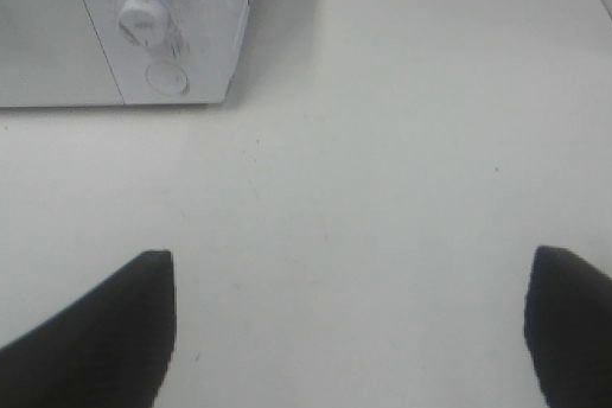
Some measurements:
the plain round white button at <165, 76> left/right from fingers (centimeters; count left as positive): +15
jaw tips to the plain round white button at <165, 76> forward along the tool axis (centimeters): 41
